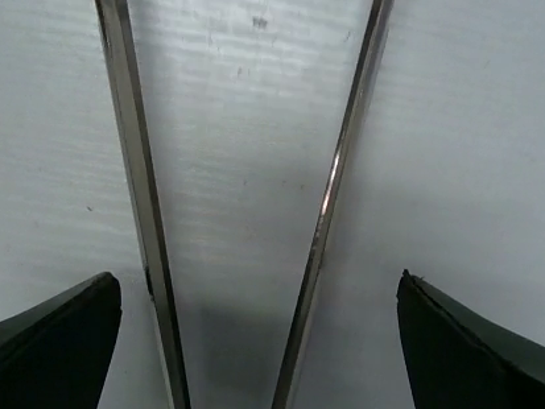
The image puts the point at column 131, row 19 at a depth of 15.4 cm.
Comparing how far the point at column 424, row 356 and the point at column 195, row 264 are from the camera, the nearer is the point at column 424, row 356.
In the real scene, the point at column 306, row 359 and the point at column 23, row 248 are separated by 9.8 cm, point to point.
